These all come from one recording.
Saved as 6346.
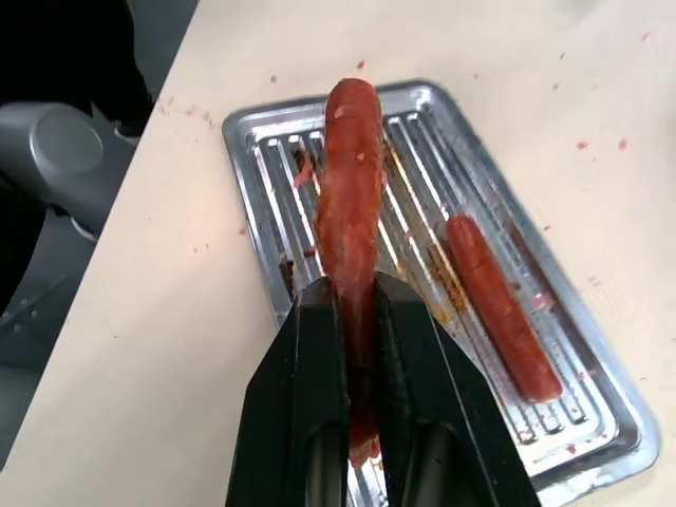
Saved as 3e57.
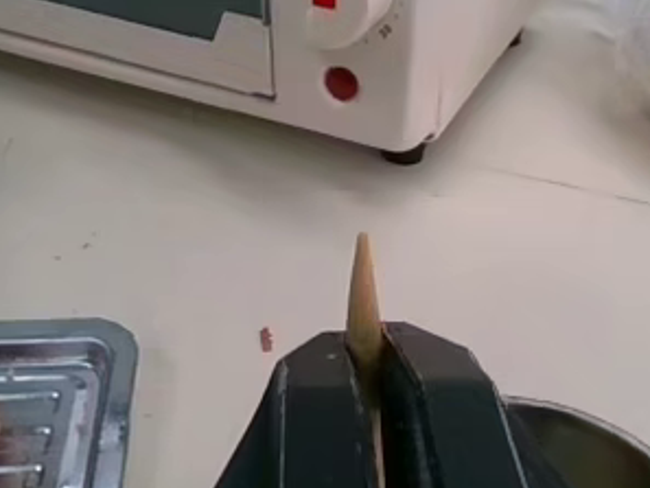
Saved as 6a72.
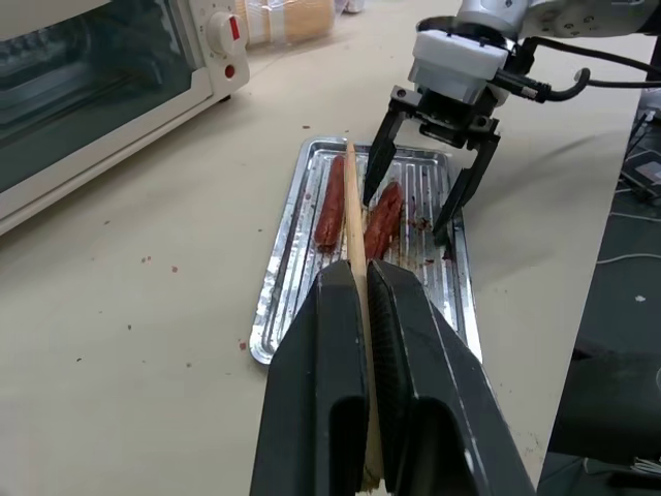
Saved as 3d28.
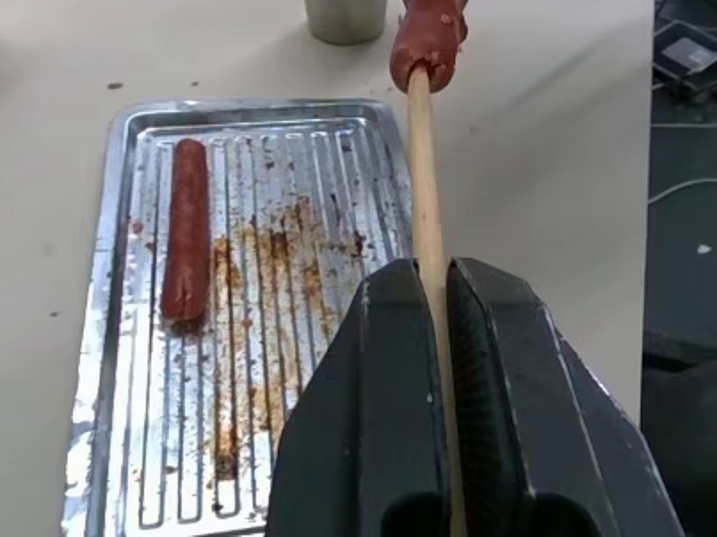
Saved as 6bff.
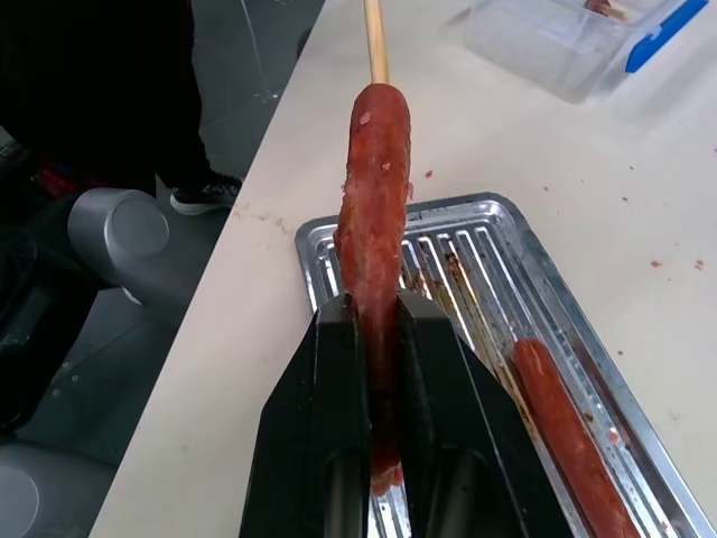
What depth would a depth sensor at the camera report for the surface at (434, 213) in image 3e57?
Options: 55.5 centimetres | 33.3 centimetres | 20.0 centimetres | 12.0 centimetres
33.3 centimetres
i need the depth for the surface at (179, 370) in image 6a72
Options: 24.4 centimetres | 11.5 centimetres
24.4 centimetres
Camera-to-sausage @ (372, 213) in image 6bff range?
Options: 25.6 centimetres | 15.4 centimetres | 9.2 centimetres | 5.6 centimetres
9.2 centimetres
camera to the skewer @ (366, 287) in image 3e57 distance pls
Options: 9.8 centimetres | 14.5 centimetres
9.8 centimetres
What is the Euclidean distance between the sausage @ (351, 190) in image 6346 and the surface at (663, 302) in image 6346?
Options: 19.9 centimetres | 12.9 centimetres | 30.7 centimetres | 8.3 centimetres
19.9 centimetres
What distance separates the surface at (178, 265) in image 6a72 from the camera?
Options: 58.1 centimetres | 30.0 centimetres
30.0 centimetres
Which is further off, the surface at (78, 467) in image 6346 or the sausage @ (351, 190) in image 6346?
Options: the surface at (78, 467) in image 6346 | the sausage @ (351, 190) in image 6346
the surface at (78, 467) in image 6346
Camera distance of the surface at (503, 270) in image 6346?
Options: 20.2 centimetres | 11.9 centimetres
20.2 centimetres
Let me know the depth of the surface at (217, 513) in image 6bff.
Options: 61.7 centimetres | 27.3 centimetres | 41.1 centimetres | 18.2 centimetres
18.2 centimetres
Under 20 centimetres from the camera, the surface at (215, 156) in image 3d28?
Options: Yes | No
No
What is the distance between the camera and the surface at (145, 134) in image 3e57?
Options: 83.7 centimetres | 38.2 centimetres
38.2 centimetres
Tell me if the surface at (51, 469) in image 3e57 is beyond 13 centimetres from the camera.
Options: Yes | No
Yes
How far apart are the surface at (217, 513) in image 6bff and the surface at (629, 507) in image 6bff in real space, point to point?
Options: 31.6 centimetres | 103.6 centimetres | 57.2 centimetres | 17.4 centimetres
17.4 centimetres
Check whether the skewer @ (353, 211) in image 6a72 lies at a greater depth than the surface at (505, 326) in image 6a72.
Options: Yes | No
No
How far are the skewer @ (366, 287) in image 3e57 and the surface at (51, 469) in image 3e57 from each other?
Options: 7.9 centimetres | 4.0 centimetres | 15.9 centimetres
15.9 centimetres
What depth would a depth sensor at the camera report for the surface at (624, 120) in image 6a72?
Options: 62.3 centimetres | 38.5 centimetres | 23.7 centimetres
38.5 centimetres
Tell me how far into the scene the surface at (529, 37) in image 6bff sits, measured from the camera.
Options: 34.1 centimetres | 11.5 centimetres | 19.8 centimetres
34.1 centimetres
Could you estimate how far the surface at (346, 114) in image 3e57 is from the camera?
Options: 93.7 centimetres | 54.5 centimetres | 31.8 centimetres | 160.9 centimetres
31.8 centimetres
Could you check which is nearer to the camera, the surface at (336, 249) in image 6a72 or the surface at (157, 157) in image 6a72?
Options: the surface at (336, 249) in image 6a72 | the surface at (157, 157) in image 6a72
the surface at (336, 249) in image 6a72
